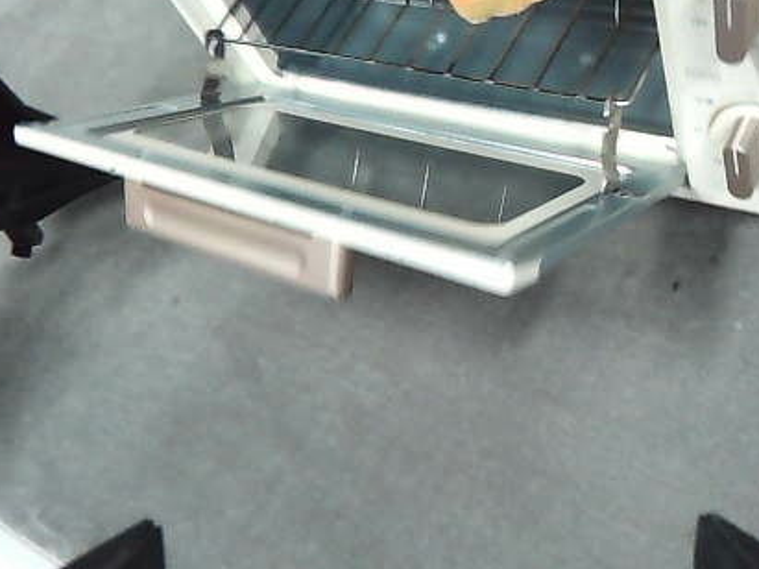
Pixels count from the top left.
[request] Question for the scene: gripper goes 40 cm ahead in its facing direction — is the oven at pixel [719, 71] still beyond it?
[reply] no
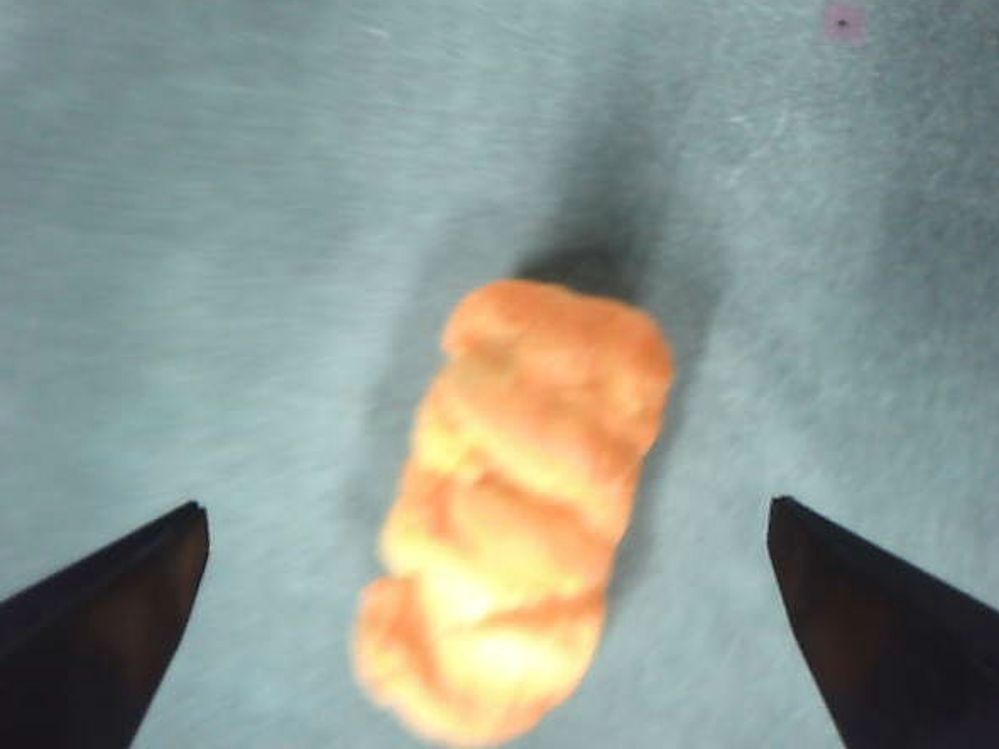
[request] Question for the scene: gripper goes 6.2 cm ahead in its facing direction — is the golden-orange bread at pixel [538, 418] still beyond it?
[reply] no
